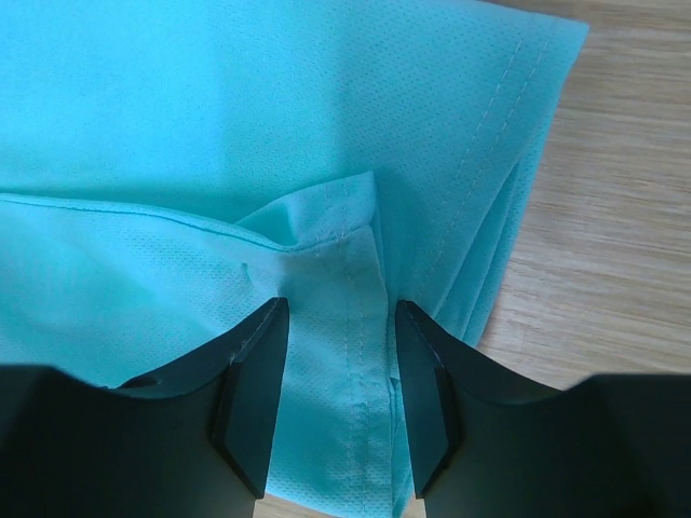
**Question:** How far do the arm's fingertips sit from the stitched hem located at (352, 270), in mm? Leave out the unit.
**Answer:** 16

